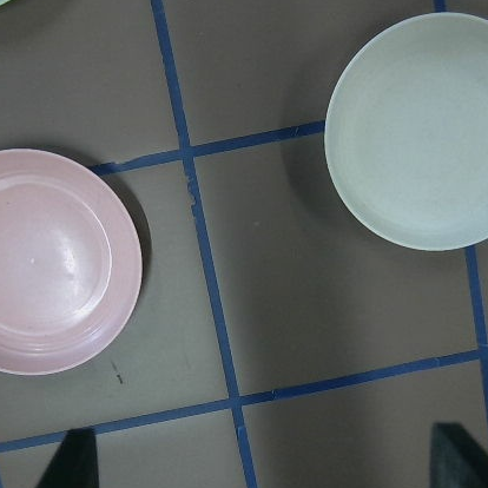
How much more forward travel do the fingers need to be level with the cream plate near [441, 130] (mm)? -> 346 millimetres
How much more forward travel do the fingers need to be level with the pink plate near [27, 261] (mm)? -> 345 millimetres
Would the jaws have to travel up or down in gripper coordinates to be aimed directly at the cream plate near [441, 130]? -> up
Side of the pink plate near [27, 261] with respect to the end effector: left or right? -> left
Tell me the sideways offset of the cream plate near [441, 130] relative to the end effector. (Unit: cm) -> 18.5 centimetres to the right
